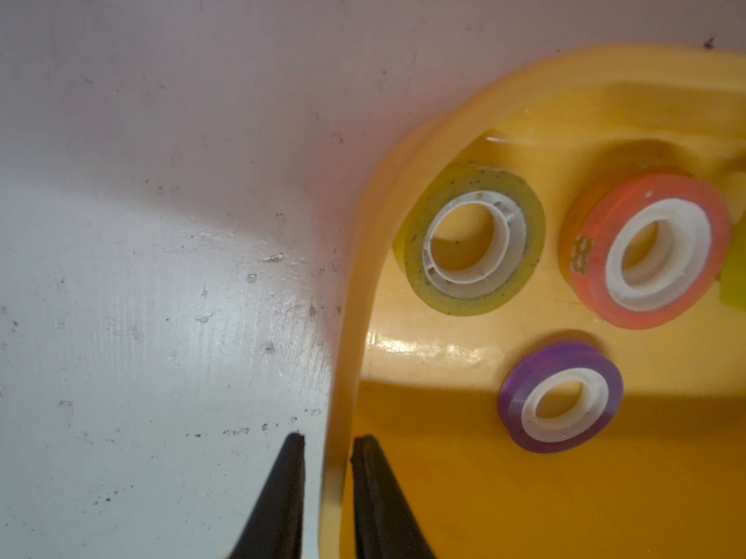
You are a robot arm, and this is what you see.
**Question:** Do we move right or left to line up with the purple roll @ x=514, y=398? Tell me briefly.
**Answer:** Going by the photo, right.

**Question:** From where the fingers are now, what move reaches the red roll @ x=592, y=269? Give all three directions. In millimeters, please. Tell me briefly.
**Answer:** Travel 98 mm right, 24 mm up and 53 mm forward.

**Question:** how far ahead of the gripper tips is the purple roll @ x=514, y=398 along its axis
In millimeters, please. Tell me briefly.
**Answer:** 54 mm ahead.

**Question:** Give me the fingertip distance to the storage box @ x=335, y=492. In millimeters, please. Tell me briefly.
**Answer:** 12 mm.

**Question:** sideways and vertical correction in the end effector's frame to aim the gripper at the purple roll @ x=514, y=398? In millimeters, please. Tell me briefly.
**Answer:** Move the gripper 85 mm right and 39 mm down.

